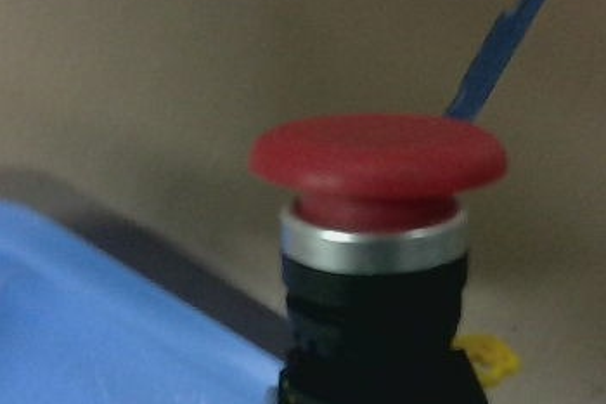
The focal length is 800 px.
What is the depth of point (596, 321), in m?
0.27
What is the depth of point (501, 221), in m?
0.27
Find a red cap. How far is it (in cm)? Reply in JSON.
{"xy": [366, 172], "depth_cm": 12.0}
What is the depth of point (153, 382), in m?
0.27
